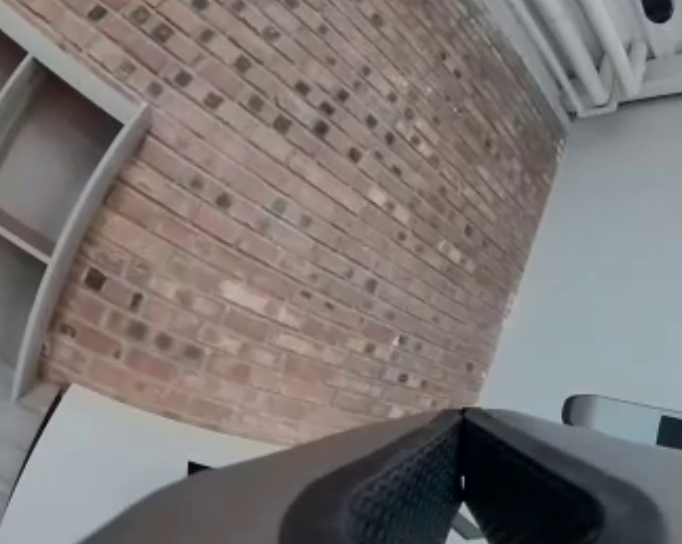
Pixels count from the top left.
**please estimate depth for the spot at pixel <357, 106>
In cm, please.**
87.4 cm

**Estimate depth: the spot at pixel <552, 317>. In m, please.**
1.106 m

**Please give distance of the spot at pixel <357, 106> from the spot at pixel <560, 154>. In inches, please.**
47.6 in

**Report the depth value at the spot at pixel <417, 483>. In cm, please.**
7.9 cm

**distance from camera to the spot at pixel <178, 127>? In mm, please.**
707 mm

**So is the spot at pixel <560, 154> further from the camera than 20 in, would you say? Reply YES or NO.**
YES

